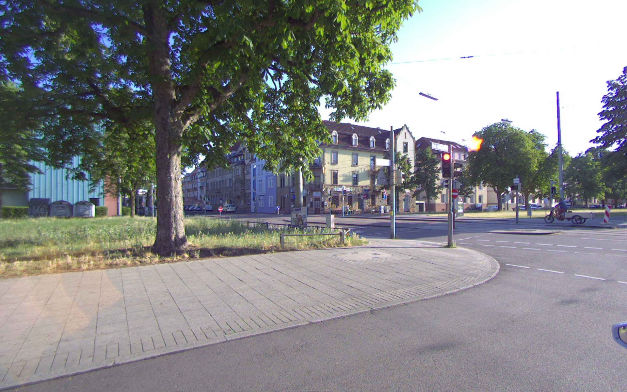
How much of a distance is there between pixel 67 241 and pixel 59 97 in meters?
4.41

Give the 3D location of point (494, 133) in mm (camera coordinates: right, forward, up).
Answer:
(31632, 57067, 11145)

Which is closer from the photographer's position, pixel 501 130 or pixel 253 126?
pixel 253 126

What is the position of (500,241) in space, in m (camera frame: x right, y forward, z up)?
(6.99, 12.15, -1.56)

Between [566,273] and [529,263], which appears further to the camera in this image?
[529,263]

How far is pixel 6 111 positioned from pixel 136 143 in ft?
13.9

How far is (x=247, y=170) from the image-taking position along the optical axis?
78.6 meters

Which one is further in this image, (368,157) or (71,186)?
(368,157)

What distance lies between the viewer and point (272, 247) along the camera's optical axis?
28.5 ft

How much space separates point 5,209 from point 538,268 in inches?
1544

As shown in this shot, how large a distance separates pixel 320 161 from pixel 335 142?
4.41m

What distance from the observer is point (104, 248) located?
24.5 feet

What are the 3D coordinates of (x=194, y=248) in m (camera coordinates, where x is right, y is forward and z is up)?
(-2.93, 7.77, -1.16)

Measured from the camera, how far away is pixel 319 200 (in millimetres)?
55702

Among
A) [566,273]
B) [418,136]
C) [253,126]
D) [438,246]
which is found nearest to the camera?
[566,273]

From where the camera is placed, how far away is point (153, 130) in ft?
24.9

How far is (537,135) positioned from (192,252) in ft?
240

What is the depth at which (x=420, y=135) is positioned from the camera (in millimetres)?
78409

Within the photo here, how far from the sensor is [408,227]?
716 inches

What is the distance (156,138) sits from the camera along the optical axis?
7571 mm

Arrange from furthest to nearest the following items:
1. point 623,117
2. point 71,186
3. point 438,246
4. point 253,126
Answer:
point 71,186 > point 623,117 > point 253,126 > point 438,246

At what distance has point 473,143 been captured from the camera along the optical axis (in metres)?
58.7

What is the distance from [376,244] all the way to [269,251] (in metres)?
3.42
